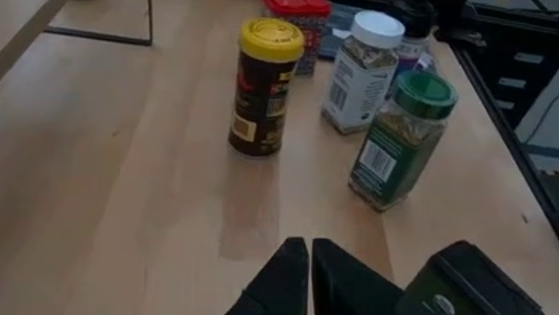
Current distance from fingertips to the yellow-lidded jar at x=267, y=84 in cm? Round it. approx. 24 centimetres
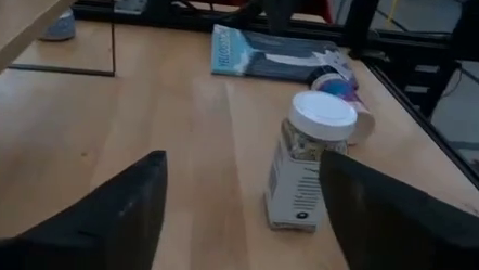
Current distance from fingertips to the jar at x=309, y=163 in cm? Round it. approx. 14 centimetres
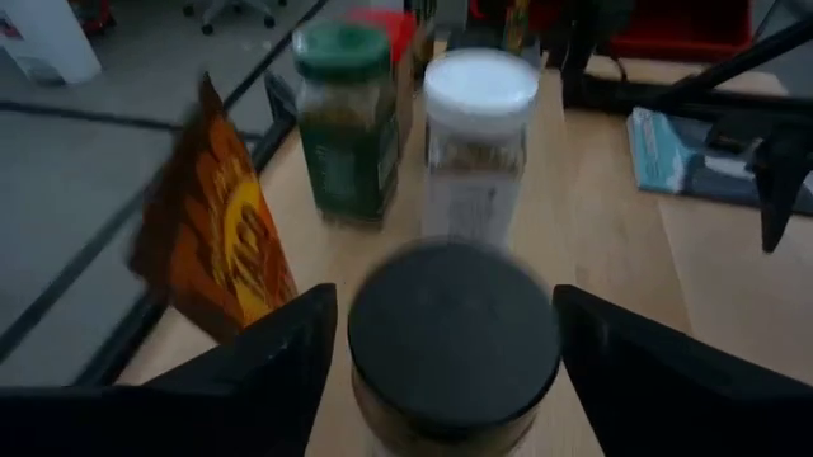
Current distance from fingertips to the green-lidded jar at x=346, y=121 in cm? Round it. approx. 12 centimetres
